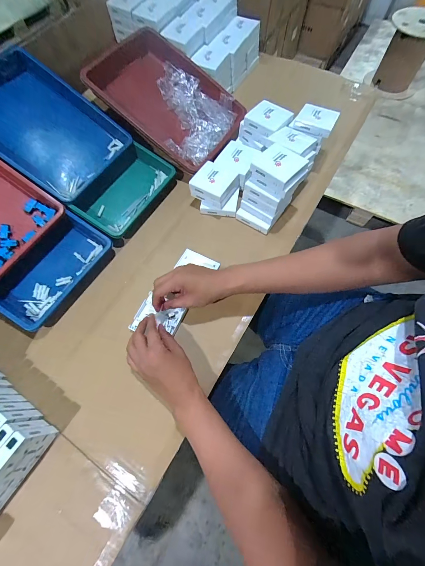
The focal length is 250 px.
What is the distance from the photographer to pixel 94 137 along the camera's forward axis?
0.619 m

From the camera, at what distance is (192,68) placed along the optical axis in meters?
0.663

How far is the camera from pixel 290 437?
14.10 inches

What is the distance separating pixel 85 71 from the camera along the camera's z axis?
1.821 ft

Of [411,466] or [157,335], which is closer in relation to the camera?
[411,466]

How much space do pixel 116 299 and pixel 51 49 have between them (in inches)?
25.08

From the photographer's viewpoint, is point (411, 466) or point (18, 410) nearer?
point (411, 466)

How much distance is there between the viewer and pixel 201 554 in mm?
966

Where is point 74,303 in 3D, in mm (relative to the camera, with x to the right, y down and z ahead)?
(-306, 46, 560)

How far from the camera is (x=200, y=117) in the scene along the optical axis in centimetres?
67.5

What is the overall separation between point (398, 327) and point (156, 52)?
2.697ft

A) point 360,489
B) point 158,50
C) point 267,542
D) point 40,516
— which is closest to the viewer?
point 360,489

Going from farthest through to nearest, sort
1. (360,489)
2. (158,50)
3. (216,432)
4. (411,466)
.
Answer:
(158,50) > (216,432) > (360,489) > (411,466)

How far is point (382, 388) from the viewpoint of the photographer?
26.7cm

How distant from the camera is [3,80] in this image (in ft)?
1.761

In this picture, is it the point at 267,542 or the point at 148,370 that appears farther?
the point at 148,370

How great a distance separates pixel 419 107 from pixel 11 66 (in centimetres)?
237.4

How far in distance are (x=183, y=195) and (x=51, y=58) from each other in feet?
1.622

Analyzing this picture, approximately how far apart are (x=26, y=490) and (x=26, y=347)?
9.45 inches

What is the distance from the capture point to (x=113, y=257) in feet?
1.928

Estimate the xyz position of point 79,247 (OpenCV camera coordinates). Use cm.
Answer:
(-30.1, -8.1, 57.3)

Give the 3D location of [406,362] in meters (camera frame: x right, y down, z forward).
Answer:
(0.210, 0.086, 0.274)

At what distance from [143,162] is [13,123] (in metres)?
0.272
